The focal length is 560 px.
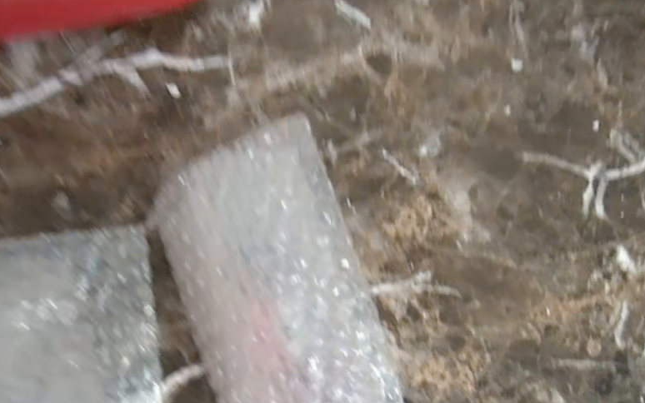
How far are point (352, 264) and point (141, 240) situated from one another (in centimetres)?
8.6

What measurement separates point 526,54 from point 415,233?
13.7 centimetres

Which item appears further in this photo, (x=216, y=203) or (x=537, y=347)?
(x=537, y=347)

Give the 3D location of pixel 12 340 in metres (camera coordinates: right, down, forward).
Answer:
(-0.114, 0.047, 0.188)

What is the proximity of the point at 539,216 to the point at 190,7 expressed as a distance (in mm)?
226

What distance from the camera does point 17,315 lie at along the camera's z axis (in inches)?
7.50

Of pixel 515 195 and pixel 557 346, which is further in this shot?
pixel 515 195

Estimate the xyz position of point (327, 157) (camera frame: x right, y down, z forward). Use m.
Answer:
(0.000, -0.022, 0.312)

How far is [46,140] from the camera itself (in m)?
0.275

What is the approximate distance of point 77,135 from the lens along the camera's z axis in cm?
28.1

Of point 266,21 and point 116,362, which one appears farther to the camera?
point 266,21

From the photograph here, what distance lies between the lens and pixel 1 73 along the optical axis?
28.1cm

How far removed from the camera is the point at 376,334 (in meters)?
0.222

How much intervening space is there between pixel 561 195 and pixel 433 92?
0.089 meters

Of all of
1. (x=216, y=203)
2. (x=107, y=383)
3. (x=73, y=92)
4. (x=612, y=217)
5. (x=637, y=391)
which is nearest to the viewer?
(x=107, y=383)

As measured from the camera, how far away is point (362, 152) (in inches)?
12.51

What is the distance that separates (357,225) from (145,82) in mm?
136

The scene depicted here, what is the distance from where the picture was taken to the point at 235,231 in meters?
0.225

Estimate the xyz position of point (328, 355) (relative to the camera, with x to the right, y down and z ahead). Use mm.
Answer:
(1, 56, 213)

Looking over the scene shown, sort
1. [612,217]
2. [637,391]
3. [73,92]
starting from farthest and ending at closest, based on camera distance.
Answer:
[612,217] > [637,391] > [73,92]

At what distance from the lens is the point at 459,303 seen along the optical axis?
0.301m

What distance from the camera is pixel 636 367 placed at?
31.3cm

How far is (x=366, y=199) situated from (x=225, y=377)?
0.127m
